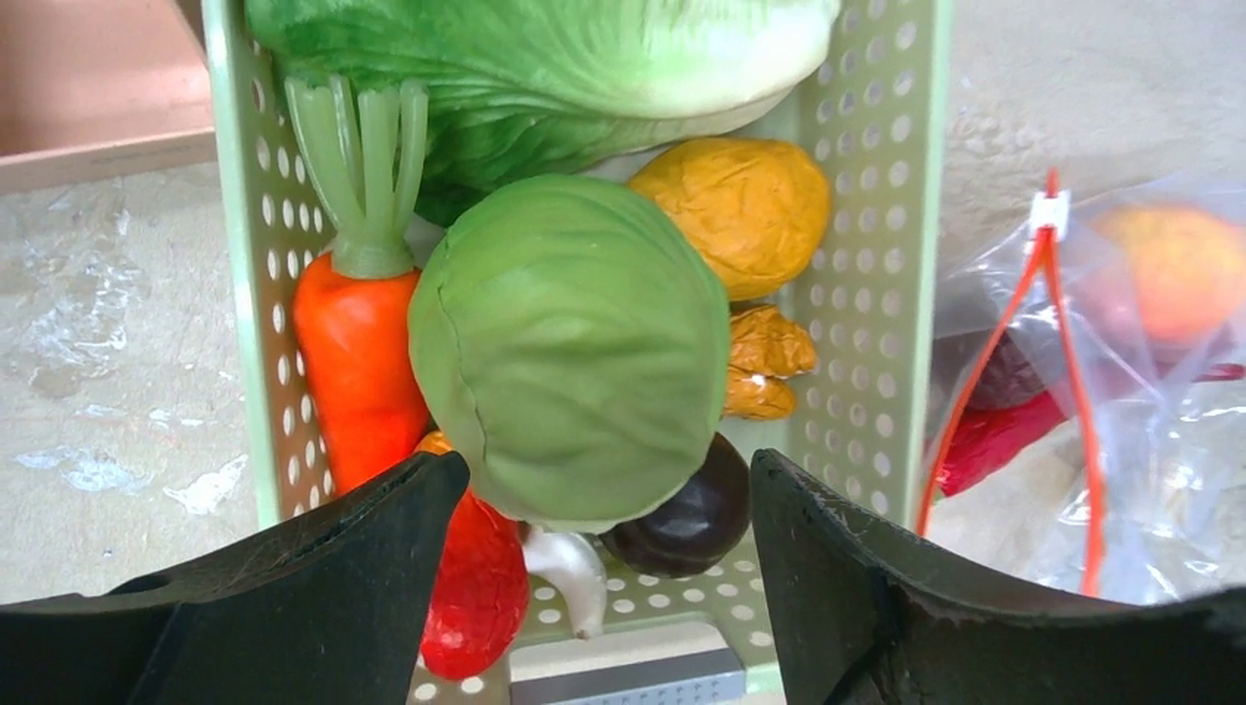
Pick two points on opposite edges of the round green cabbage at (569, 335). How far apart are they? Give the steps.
Physical size ≈ 8.8 cm
Edges: (493, 194), (660, 503)
Size in pixels = √((660 - 493)² + (503 - 194)²) = 351 px
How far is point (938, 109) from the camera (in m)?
0.20
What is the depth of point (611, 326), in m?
0.14
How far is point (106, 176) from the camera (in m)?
0.21
